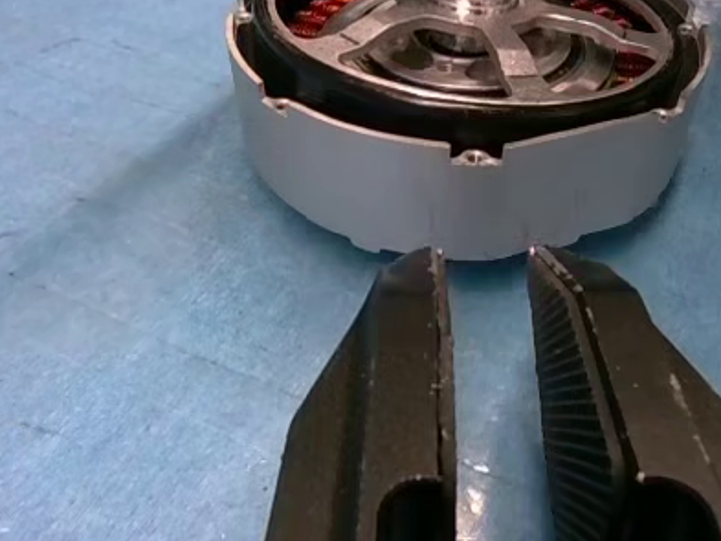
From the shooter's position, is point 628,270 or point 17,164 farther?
point 17,164

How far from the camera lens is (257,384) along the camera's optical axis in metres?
0.118

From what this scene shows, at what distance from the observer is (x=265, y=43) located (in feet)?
0.416

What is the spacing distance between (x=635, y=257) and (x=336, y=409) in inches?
3.36

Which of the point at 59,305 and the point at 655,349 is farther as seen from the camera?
the point at 59,305

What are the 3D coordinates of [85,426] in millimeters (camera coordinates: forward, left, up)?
(113, 40, -23)

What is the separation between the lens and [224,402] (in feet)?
0.381

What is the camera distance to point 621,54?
0.130 metres

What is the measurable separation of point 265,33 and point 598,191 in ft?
0.211

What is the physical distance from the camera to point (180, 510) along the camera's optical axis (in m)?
0.103

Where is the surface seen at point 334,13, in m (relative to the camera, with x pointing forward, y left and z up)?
(0.137, 0.005, 0.049)

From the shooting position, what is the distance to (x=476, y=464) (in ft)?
0.338

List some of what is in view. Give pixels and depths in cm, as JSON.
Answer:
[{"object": "motor housing", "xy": [461, 156], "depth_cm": 11.0}, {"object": "spoked rotor", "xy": [470, 30], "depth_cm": 13.1}]

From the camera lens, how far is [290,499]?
63mm

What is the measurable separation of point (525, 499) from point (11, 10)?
7.60 inches

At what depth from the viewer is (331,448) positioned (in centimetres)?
6.7

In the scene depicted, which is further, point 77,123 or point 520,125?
point 77,123

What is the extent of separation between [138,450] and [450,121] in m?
0.067
